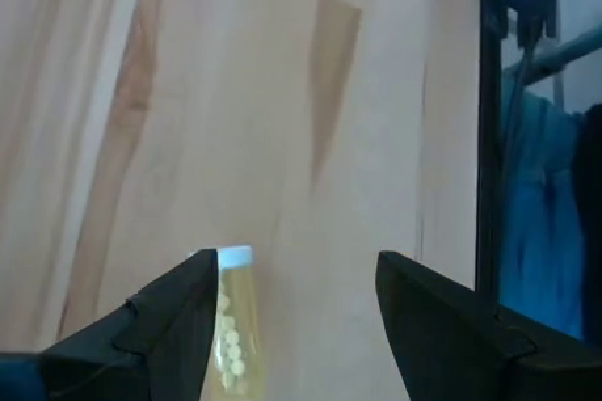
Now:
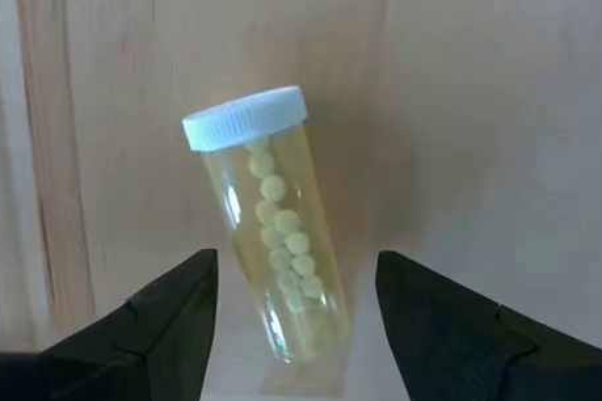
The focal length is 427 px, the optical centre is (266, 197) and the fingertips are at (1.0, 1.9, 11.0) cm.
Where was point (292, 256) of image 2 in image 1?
[228, 346]
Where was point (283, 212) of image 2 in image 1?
[226, 317]
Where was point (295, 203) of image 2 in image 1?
[234, 312]
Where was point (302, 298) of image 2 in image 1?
[231, 373]
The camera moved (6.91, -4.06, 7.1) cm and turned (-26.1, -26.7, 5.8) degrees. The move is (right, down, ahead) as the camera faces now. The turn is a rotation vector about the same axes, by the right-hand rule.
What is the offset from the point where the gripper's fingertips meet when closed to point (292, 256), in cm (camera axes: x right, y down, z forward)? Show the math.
Same point in image 1: (228, 346)
Lens distortion: small
With the camera's turn undone = (228, 346) rotated by (26.1, 26.7, -5.8) degrees = (441, 138)
Disparity in x = 441 − 292 = 149 px
Pixels from centre = 441 − 266 = 175 px
Depth = (focal length × move right − pixels from centre × move ahead) / disparity = (427 × 6.91 − 175 × 7.1) / 149 = (2950.57 − 1242.5) / 149 = 1708.07 / 149 = 11.5 cm
Right of the camera = (x − centre x) × depth / focal length = (292 − 266) × 11.5 / 427 = 0.7 cm
Down from the camera = (y − centre y) × depth / focal length = (256 − 197) × 11.5 / 427 = 1.6 cm
From the fingertips = (right, down, depth) − fingertips = (0.7, 1.6, 11.5) − (1.0, 1.9, 11.0) = (-0.3, -0.3, 0.5) cm
Would closing now pinch that exact spot? maybe
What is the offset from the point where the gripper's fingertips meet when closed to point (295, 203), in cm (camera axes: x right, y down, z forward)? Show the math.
Same point in image 1: (234, 312)
Lens distortion: small
With the camera's turn undone = (234, 312) rotated by (26.1, 26.7, -5.8) degrees = (447, 103)
Disparity in x = 447 − 295 = 152 px
Pixels from centre = 447 − 266 = 181 px
Depth = (focal length × move right − pixels from centre × move ahead) / disparity = (427 × 6.91 − 181 × 7.1) / 152 = (2950.57 − 1285.1) / 152 = 1665.47 / 152 = 11.0 cm
Right of the camera = (x − centre x) × depth / focal length = (295 − 266) × 11.0 / 427 = 0.7 cm
Down from the camera = (y − centre y) × depth / focal length = (203 − 197) × 11.0 / 427 = 0.2 cm
From the fingertips = (right, down, depth) − fingertips = (0.7, 0.2, 11.0) − (1.0, 1.9, 11.0) = (-0.3, -1.7, 0.0) cm
Would closing now pinch that exact spot? maybe
